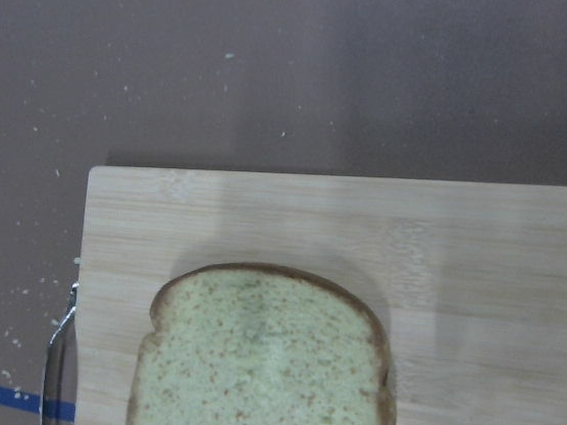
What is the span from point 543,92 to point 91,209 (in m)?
0.22

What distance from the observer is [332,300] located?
0.19m

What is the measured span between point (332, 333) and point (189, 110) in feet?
0.45

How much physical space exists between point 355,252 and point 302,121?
7.0 cm

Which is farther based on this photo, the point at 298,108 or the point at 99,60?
the point at 99,60

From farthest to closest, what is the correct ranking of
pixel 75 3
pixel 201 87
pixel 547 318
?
pixel 75 3 → pixel 201 87 → pixel 547 318

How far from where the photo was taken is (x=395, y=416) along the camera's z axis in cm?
19.2

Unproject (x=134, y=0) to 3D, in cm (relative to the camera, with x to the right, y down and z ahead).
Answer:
(-8.2, -11.7, 25.7)

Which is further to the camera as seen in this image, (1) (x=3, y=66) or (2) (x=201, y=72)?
(1) (x=3, y=66)

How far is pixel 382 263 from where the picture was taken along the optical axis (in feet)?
0.66

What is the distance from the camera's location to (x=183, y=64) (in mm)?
248

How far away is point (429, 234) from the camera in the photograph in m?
0.20

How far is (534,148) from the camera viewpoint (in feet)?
0.66

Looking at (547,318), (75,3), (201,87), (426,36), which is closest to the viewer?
(547,318)

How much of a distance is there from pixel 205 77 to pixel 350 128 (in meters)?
0.08

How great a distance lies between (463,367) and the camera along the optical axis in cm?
19.2

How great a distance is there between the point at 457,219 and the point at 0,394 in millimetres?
262

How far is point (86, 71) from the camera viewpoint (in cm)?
26.3

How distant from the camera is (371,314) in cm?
19.3

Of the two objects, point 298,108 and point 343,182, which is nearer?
point 343,182

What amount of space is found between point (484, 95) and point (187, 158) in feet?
0.48

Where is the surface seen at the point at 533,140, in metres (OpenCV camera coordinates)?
(0.108, -0.031, 0.202)

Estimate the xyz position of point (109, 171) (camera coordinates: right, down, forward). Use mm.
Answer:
(-87, -21, 238)
